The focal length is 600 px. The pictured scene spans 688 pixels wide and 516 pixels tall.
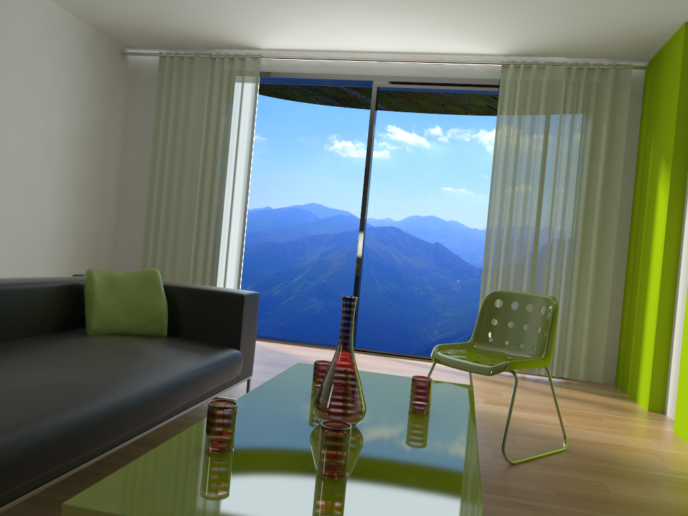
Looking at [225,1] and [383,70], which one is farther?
[383,70]

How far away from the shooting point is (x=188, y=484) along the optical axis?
129 centimetres

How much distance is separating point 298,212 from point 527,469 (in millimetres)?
9169

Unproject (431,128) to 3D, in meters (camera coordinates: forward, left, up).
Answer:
(11.38, -1.66, 2.47)

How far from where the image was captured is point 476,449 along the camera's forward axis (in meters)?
1.72

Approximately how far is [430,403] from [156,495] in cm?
110

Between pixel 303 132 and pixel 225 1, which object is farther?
pixel 303 132

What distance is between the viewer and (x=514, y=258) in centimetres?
493

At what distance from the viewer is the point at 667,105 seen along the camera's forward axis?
4217 millimetres

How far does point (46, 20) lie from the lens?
464cm

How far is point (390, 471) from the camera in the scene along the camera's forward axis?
149 centimetres

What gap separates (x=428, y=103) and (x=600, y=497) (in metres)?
9.84

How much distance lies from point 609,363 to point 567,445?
7.00 feet

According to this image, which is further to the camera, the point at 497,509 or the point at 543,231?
the point at 543,231

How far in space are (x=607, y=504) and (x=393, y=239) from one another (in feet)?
30.4

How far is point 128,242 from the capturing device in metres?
5.78

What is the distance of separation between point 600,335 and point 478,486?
12.4 feet

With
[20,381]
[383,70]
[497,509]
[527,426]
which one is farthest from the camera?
[383,70]

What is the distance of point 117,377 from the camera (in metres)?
2.12

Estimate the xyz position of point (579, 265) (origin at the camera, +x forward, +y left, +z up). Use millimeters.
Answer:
(4831, -1909, -57)

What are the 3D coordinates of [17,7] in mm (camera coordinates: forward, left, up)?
(4340, 2381, 1828)

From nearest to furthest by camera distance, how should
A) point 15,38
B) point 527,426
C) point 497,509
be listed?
point 497,509
point 527,426
point 15,38

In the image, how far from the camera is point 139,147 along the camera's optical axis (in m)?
5.76
